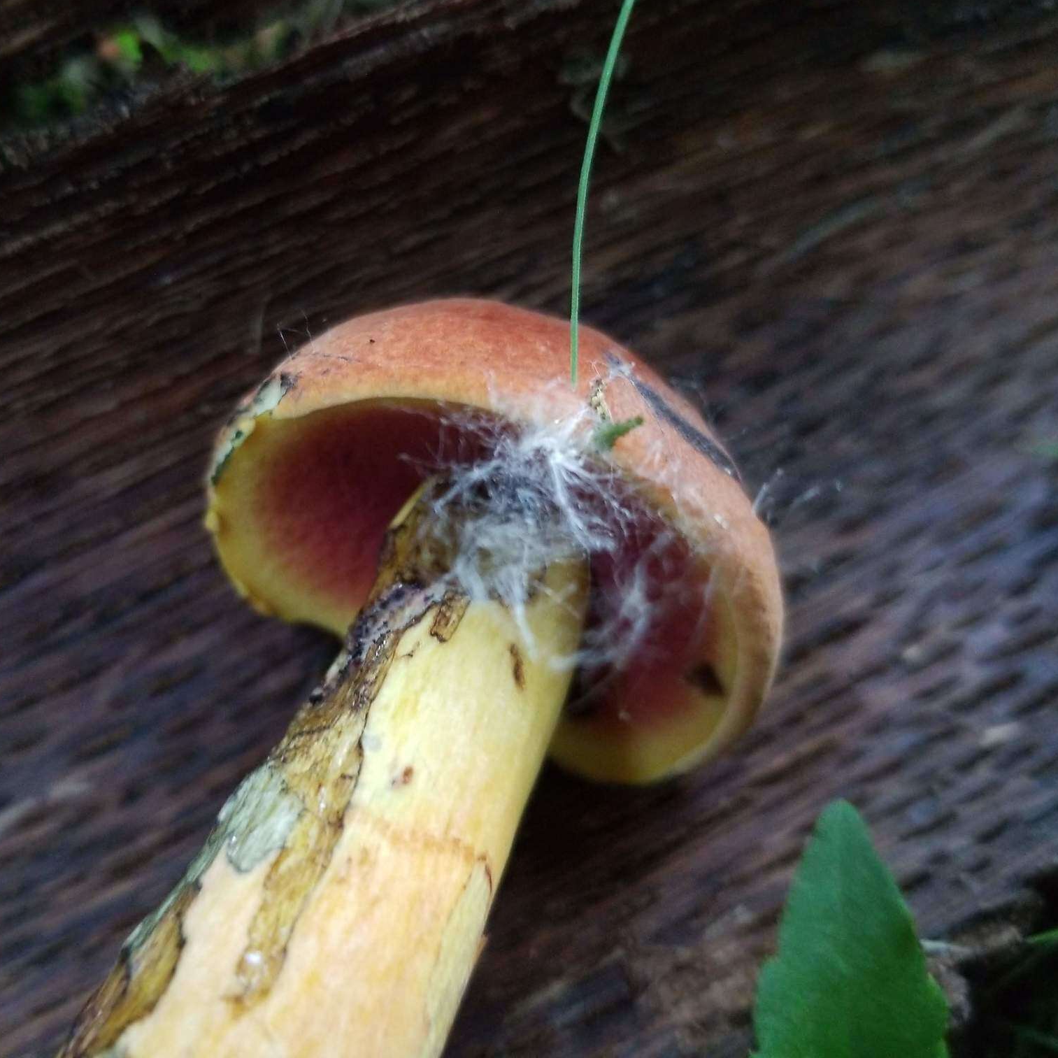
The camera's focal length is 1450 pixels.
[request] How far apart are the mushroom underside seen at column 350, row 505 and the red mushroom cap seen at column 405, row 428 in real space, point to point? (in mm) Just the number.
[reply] 14
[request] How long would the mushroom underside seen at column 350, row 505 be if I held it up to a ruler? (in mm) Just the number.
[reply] 50
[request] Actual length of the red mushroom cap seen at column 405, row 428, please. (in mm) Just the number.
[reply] 49
